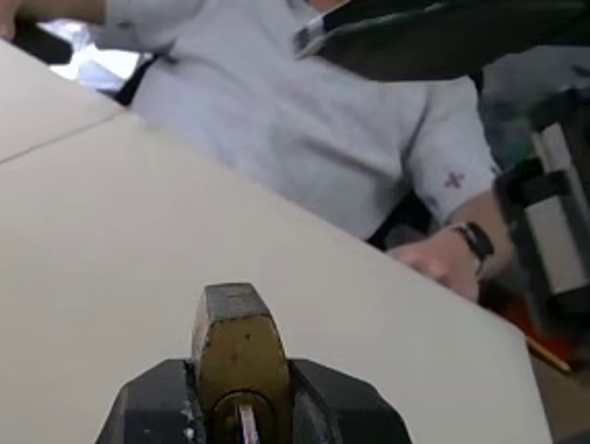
Does pixel (164, 21) lie beyond 72 inches of the camera? -> no
Estimate the distance that separates pixel (456, 166) and pixel (164, 21). -> It comes to 15.1 inches.
Which one is closer up, pixel (271, 141) or pixel (256, 418)? -> Pixel (256, 418), it seems.
From the camera's point of view, is pixel (574, 93) or pixel (456, 166) farther away? -> Pixel (456, 166).
